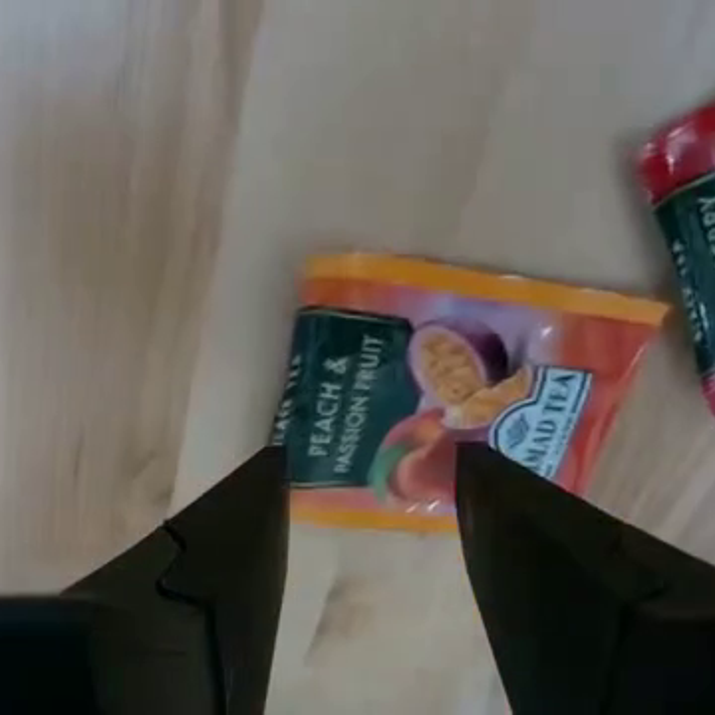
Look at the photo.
Q1. If the hand keeps moving straight where it points, how far until the fingertips are level with the peach sachet at (461, 390)?
A1. ~1.4 inches

Q2. Are you pointing at the peach sachet at (461, 390) closely enough that the miss is under 2 inches? Answer yes or no.
A2. yes

